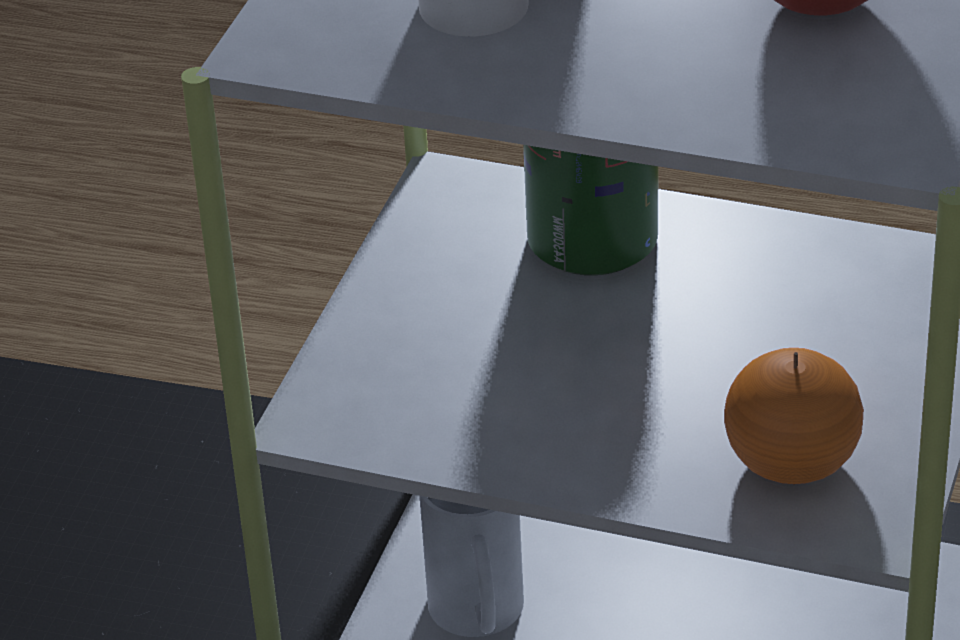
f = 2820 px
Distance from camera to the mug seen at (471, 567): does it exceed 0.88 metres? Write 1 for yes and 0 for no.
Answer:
1
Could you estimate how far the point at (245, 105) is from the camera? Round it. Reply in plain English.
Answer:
In camera coordinates, the point at (245, 105) has a depth of 3.7 metres.
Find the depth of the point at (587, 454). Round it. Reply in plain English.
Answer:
The point at (587, 454) appears at a camera distance of 1.7 metres.
